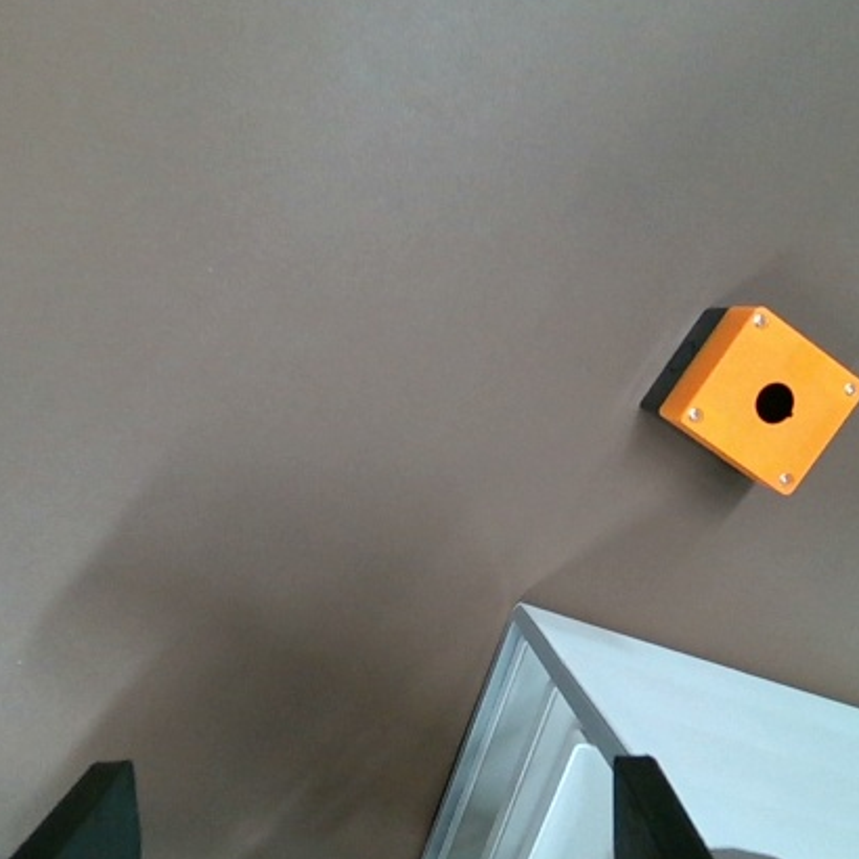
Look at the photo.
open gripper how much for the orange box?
around 3.7 inches
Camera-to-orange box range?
around 16.8 inches
